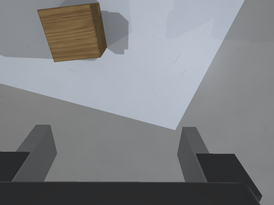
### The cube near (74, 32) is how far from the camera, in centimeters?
It's about 14.9 cm away.

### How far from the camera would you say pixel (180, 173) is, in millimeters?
Looks like 293 mm.

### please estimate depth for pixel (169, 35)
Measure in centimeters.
19.0 cm.

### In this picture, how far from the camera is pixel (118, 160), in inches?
Depth: 11.0 in.

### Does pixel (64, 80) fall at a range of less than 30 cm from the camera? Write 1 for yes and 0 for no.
1

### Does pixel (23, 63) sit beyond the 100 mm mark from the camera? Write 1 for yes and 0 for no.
1

